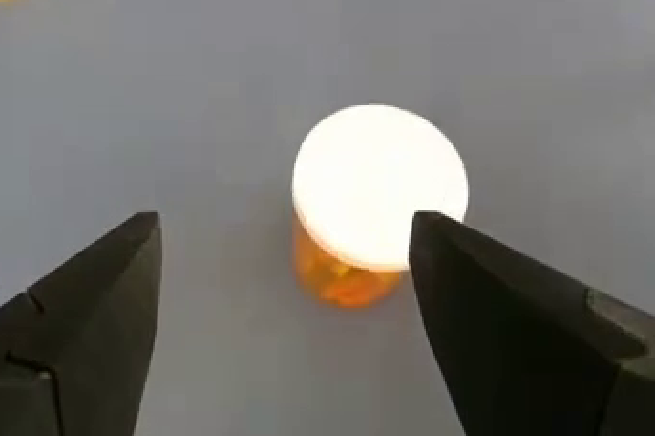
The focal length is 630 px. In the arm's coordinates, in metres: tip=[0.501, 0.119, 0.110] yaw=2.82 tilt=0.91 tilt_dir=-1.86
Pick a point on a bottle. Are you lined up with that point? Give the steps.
Bottle: at (377, 197)
Spot straight below the gripper: (288, 372)
Gap right in the picture ≈ 0.023 m
Gap up in the picture ≈ 0.030 m
Picture right, in the arm's axes = (cos(yaw), sin(yaw)) = (cos(2.82), sin(2.82)) = (-0.949, 0.316)
Picture up, in the arm's axes = (-sin(yaw), cos(yaw)) = (-0.316, -0.949)
Move = gap right × picture right + gap up × picture up = 0.023 × (-0.949, 0.316) + 0.030 × (-0.316, -0.949) = (-0.031, -0.021) m
New position = tip + move = (0.501, 0.119) + (-0.031, -0.021) = (0.470, 0.098) m
Distance to move = √((-0.031)² + (-0.021)²) = 0.037 m
Lined up (within 0.02 m)? 0.037 ≥ 0.02, so no
